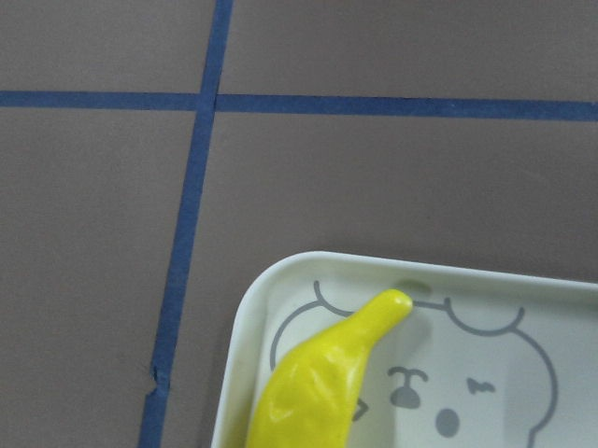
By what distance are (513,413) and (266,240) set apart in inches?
4.82

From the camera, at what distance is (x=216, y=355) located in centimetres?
19.0

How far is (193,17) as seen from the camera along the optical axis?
23.6 centimetres

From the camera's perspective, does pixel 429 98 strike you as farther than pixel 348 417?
Yes

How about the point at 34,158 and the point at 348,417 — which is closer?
the point at 348,417

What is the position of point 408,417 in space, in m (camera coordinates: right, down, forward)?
(0.043, 0.076, 0.173)

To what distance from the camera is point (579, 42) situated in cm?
20.4

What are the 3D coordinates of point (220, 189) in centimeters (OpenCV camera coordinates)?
(-3.8, -1.8, 20.9)

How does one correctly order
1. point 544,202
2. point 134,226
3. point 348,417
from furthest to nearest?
point 134,226 > point 544,202 > point 348,417

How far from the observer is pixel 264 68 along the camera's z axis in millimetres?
222

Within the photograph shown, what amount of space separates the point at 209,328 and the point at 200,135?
94 millimetres

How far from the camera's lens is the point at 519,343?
174mm

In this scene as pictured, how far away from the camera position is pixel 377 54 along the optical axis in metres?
0.22

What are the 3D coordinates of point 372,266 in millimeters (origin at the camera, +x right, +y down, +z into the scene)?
(30, 17, 181)

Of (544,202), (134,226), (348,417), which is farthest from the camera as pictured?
(134,226)

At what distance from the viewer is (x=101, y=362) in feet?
0.64

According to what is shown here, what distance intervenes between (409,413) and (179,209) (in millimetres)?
136

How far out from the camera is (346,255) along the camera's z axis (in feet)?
0.60

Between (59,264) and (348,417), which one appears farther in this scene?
(59,264)

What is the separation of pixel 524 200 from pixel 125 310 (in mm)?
185

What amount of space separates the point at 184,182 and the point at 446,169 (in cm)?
12.4

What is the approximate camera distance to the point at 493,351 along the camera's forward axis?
6.88 inches

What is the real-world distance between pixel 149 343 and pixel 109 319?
2.3 cm
